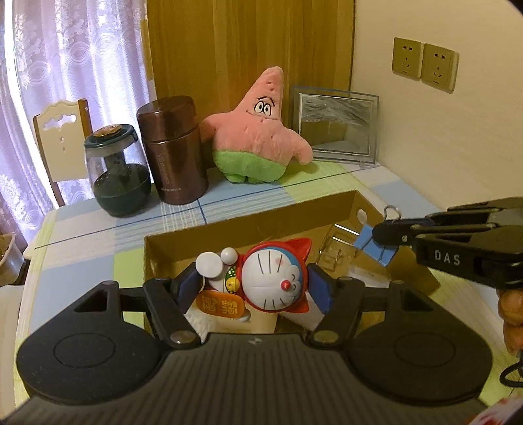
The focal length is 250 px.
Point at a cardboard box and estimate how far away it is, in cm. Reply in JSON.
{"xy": [167, 253], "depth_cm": 33.3}
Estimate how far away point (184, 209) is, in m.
0.451
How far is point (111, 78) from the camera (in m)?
0.973
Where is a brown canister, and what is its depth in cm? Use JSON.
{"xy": [167, 121], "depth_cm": 37.2}
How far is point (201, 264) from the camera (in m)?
0.134
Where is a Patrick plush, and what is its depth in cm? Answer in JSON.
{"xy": [253, 146], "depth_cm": 43.2}
